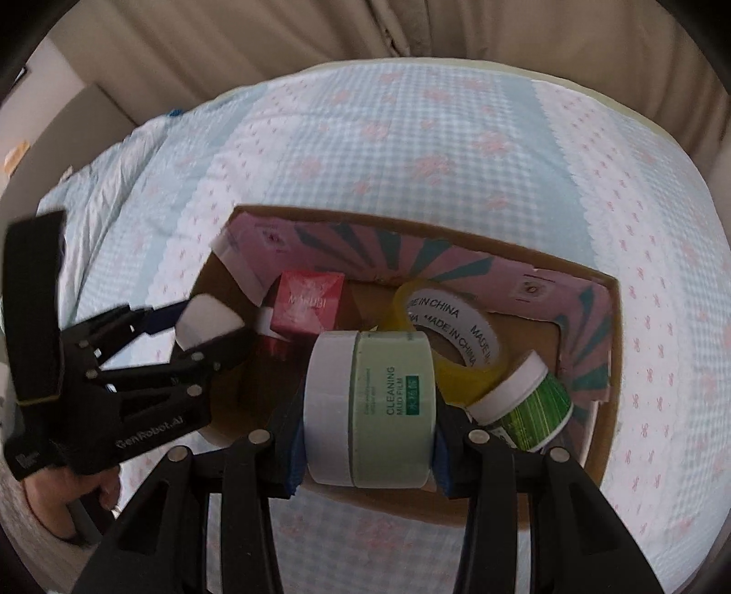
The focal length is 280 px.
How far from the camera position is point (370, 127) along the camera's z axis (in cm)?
38.6

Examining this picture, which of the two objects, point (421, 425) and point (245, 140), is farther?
point (245, 140)

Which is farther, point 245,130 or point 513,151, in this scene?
point 245,130

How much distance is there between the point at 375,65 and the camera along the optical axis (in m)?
0.482

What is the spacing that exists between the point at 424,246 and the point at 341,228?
0.212 feet

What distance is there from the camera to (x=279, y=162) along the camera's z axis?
39.6 cm

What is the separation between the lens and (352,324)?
0.762ft

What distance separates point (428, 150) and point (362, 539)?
47.9 centimetres

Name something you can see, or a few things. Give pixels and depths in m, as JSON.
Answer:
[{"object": "cardboard box", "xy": [590, 411], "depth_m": 0.144}, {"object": "white lid", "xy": [511, 390], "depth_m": 0.172}, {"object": "red carton", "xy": [306, 302], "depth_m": 0.187}]

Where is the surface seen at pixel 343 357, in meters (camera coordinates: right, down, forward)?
(-0.008, 0.018, 0.096)

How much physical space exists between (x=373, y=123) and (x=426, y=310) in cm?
33.8

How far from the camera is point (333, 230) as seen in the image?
8.44 inches

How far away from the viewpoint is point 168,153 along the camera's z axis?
54.3 centimetres

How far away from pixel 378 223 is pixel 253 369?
0.651 ft

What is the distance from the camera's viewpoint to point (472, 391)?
0.619 ft

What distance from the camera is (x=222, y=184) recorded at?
1.351ft

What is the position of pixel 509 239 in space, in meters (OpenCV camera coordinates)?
(0.160, -0.074, 0.282)

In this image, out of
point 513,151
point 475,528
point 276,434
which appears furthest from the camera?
point 513,151
